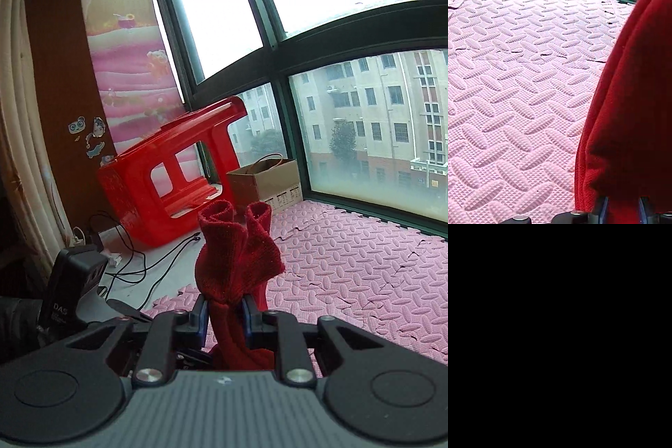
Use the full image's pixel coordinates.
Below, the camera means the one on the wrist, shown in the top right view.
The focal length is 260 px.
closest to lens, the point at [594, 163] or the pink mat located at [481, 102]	point at [594, 163]
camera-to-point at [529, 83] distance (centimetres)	28.1
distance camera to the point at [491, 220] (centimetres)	16.7
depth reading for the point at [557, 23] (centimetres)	39.9
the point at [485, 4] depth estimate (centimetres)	42.5
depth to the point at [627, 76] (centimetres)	13.0
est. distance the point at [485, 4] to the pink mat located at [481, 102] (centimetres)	25.7
